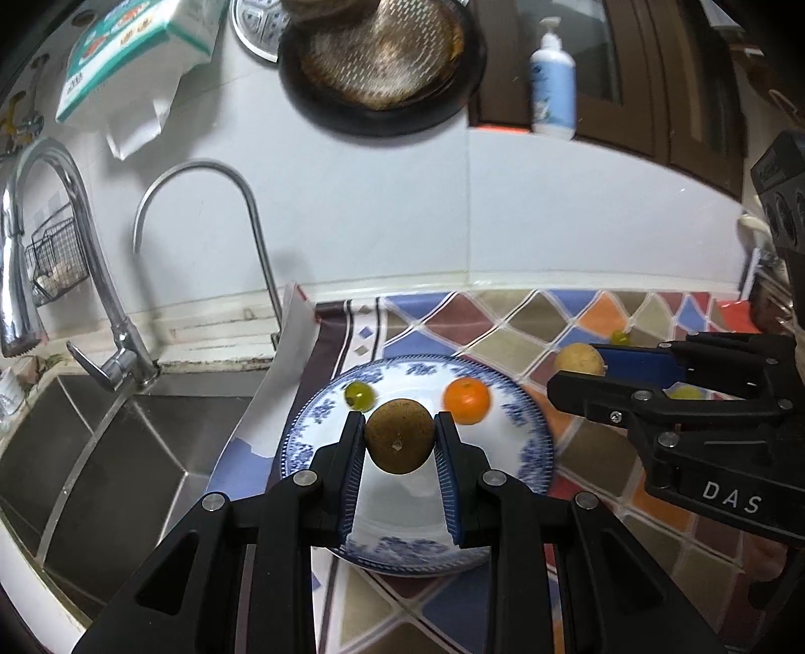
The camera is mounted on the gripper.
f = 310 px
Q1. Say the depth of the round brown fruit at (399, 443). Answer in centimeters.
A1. Its depth is about 9.8 centimeters.

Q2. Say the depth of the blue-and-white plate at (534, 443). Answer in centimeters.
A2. Its depth is about 21.3 centimeters.

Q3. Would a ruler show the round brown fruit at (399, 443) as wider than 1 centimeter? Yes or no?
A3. yes

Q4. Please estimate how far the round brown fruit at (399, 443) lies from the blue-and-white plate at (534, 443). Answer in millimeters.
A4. roughly 162 millimeters

